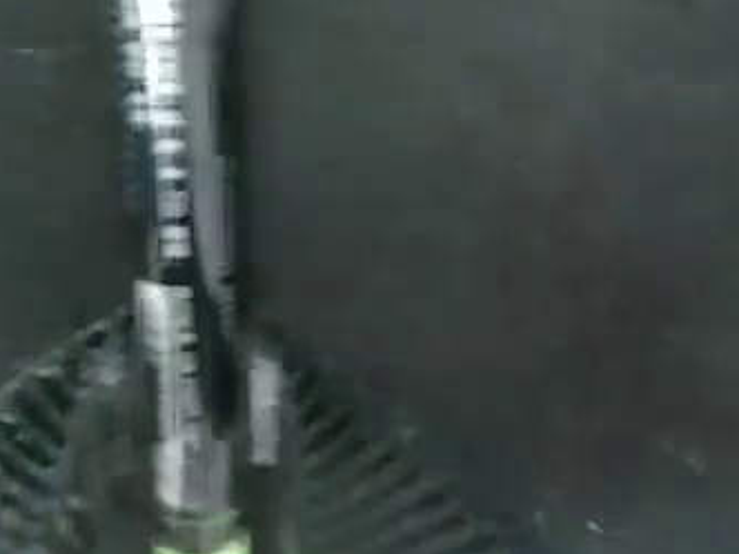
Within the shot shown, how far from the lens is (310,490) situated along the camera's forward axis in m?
0.10

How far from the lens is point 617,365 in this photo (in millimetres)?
134

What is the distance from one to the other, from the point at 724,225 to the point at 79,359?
79 millimetres

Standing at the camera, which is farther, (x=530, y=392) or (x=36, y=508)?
(x=530, y=392)

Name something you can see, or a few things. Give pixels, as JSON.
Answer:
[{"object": "pen", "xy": [179, 139]}]

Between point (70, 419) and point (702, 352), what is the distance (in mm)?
80

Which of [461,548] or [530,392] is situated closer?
[461,548]

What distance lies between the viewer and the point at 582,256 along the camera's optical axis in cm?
12.7

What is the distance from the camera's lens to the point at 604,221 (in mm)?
125

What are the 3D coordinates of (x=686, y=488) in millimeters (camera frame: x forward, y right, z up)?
(142, 42, -28)

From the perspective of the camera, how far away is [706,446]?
140mm

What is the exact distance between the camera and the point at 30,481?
0.10 meters

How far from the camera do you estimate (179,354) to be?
0.12m

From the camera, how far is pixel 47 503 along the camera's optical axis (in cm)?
9.6

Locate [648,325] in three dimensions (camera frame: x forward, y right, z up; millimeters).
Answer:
(132, 35, -6)

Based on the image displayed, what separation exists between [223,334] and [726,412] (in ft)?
0.22

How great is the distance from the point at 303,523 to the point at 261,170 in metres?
0.04
